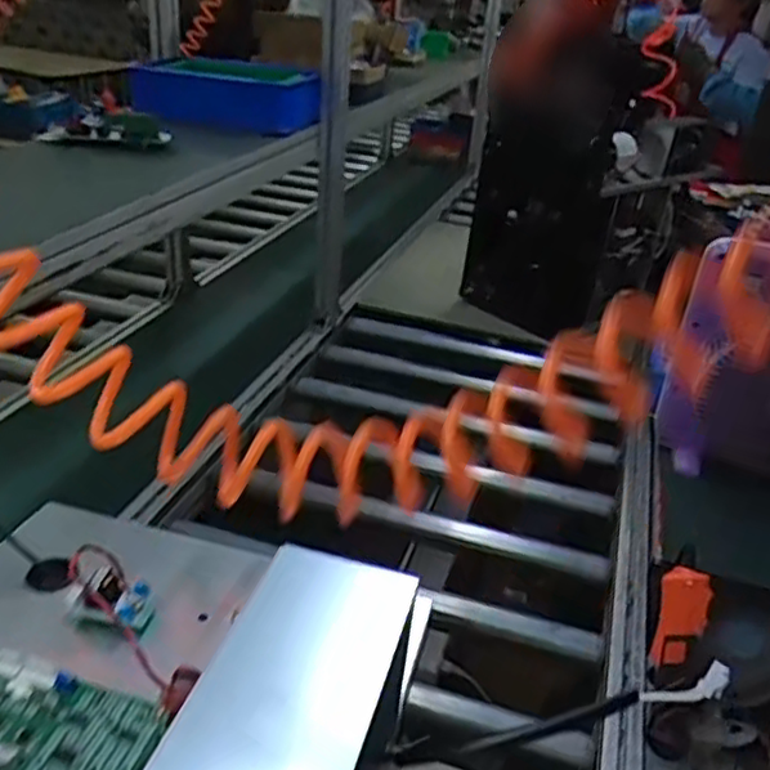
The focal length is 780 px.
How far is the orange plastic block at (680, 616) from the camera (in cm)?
85.0
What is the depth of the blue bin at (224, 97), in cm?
131.8
